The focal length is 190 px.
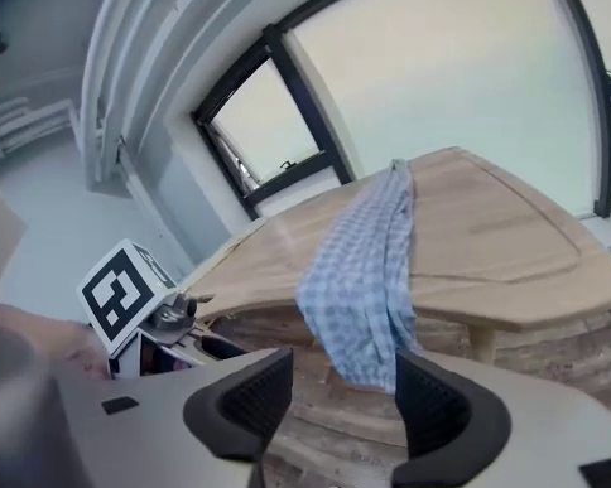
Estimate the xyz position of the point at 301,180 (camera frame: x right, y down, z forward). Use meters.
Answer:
(-0.038, -0.447, 1.340)

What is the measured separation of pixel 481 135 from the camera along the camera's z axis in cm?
69.3

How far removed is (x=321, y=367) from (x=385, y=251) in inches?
38.52

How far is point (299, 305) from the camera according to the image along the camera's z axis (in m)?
0.229

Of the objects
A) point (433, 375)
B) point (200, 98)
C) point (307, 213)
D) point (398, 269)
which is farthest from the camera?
point (200, 98)

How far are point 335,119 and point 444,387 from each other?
1293 mm

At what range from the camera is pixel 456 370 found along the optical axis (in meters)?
0.048

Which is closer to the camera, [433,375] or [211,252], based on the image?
[433,375]

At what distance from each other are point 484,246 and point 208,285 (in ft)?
2.127

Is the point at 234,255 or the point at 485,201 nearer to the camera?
the point at 485,201

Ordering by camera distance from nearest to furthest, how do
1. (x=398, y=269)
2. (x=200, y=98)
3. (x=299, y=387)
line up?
(x=398, y=269) → (x=299, y=387) → (x=200, y=98)

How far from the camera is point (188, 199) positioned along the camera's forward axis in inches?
60.53

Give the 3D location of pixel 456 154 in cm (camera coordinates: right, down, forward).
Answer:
(46.2, -29.6, 46.1)

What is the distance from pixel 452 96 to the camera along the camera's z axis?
676 millimetres

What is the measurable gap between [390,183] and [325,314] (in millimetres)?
400

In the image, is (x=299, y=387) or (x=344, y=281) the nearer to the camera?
(x=344, y=281)

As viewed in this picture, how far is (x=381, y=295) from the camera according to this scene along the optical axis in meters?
0.160

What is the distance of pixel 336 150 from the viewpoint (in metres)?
1.053

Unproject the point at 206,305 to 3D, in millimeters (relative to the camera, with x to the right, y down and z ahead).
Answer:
(-234, 139, 420)

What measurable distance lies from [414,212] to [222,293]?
17.23 inches

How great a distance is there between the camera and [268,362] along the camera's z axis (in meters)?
0.076

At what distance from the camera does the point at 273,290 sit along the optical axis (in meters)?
0.305

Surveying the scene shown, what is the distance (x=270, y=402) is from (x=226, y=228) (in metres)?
1.562
